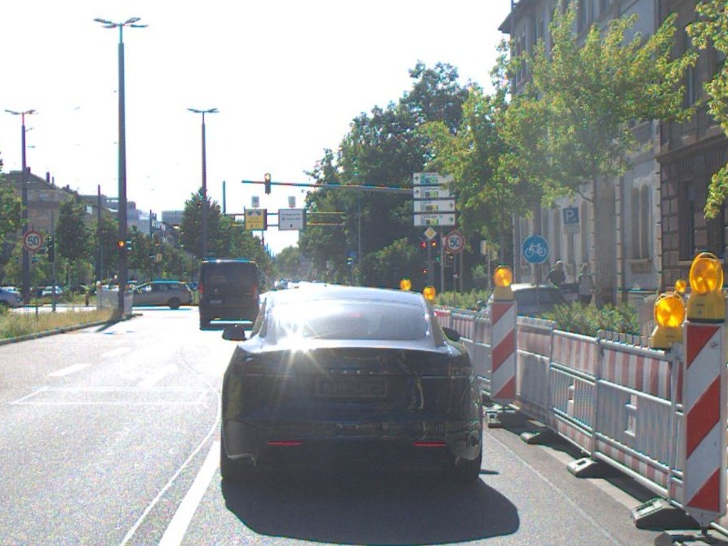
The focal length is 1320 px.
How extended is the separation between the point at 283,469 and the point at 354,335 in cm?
101

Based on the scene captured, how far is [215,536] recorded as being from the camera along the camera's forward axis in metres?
7.89

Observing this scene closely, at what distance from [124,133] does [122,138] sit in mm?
216

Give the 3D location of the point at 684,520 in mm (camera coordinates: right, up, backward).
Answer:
(1941, -1428, -7977)

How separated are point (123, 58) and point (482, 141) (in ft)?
80.8

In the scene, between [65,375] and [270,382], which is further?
[65,375]

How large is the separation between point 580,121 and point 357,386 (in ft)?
60.3

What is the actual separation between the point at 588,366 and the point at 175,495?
3943 mm

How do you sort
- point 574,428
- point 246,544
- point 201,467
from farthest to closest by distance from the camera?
point 574,428
point 201,467
point 246,544

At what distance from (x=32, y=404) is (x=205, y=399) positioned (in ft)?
7.01

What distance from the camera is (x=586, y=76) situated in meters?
25.9

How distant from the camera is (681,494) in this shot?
781cm

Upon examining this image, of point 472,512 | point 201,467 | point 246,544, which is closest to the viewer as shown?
point 246,544

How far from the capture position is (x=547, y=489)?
32.0 ft

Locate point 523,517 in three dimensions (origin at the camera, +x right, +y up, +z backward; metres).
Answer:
(1.04, -1.52, -8.56)

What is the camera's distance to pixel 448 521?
331 inches

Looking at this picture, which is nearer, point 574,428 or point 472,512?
point 472,512

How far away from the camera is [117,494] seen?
9361 millimetres

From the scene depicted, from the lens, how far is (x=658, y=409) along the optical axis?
9.15m

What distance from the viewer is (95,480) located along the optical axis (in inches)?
391

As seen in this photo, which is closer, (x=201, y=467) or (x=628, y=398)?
(x=628, y=398)

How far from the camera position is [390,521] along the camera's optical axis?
8.52 metres

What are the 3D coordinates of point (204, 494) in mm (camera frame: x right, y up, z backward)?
(-1127, -1494, -9289)
